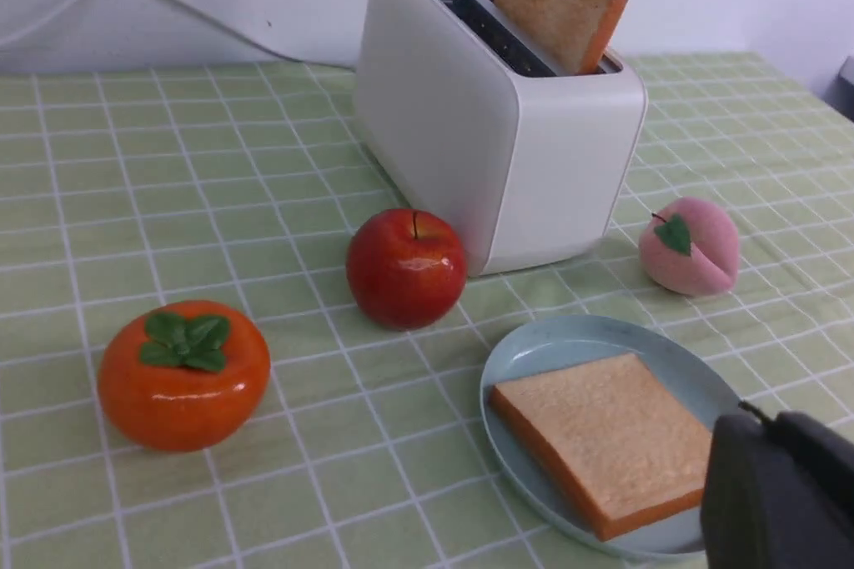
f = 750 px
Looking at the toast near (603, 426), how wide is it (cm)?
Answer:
11.2 cm
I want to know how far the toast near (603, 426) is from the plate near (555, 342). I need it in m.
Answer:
0.097 m
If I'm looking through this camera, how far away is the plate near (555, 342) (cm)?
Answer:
53.7 cm
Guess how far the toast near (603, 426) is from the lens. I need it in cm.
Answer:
45.2 cm
